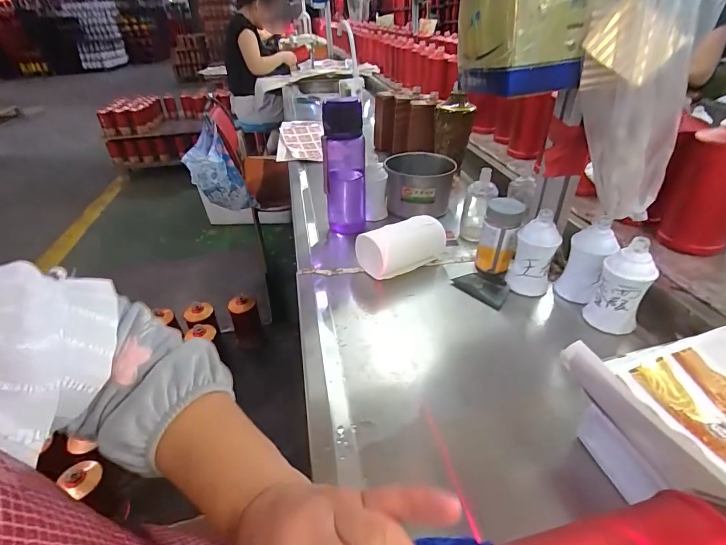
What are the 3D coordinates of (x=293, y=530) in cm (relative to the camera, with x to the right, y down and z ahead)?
(-3.4, 12.4, 18.5)

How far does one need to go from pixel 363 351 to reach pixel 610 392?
0.254m

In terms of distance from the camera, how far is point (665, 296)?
0.495 metres

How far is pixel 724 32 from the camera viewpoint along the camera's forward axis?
150.9 cm

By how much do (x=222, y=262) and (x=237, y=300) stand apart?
1.755 feet

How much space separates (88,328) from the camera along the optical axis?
10.40 inches

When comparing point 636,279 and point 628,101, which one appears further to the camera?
point 636,279

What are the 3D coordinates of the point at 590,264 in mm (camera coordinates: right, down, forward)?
(302, -10, 527)

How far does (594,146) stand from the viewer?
487mm

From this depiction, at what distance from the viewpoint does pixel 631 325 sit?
19.76 inches

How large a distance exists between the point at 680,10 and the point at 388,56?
6.869 ft

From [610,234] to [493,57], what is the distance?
0.270 meters

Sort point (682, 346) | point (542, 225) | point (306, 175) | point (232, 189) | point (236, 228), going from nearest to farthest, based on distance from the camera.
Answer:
point (682, 346), point (542, 225), point (306, 175), point (232, 189), point (236, 228)

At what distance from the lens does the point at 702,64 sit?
4.794 ft

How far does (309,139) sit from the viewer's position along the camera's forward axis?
3.601ft

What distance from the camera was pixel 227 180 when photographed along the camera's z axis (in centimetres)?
132.9

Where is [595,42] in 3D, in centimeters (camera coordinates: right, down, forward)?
(24.3, -24.1, 41.7)

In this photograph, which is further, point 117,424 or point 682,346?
point 682,346

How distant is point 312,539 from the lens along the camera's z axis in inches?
7.04

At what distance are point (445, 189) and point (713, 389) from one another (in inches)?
19.04

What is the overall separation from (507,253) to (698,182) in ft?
0.916

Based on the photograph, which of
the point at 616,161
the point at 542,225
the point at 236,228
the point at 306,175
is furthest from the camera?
the point at 236,228

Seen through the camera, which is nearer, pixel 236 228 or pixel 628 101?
pixel 628 101
